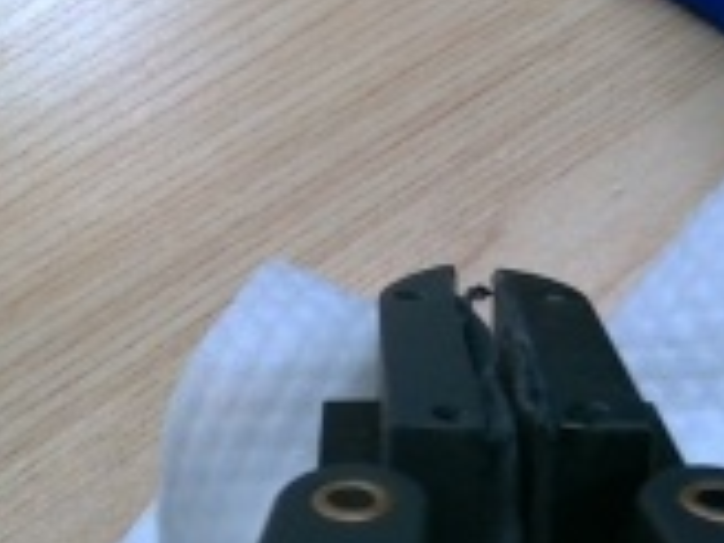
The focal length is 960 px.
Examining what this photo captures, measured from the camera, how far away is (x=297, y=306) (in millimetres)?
105

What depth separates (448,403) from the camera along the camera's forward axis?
0.264ft

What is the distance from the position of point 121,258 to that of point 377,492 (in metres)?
0.07

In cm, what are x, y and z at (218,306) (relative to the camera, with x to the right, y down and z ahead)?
(-1.9, 0.5, 12.5)

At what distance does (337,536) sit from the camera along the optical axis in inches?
2.63

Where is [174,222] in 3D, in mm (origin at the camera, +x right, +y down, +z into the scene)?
(-26, -6, 132)

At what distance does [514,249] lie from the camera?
12.6 cm

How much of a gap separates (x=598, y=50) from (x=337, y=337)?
6.9 centimetres

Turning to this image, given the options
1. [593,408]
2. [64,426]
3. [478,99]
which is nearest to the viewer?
[593,408]

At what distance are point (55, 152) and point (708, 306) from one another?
0.305 ft

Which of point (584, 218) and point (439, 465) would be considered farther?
point (584, 218)

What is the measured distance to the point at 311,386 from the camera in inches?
3.86

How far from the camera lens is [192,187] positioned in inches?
5.33

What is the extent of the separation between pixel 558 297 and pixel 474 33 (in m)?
0.07

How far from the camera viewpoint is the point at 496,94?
0.14 meters

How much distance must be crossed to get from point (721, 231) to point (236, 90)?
2.85 inches

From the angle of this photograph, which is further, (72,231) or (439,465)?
(72,231)

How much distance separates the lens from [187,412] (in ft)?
0.34

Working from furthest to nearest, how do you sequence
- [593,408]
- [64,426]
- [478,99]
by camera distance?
[478,99] → [64,426] → [593,408]

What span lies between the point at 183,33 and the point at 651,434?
105 millimetres

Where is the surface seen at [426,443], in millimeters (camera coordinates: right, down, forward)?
(5, 14, 77)

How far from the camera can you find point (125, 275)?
5.06 inches

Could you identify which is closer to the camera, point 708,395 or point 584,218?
point 708,395
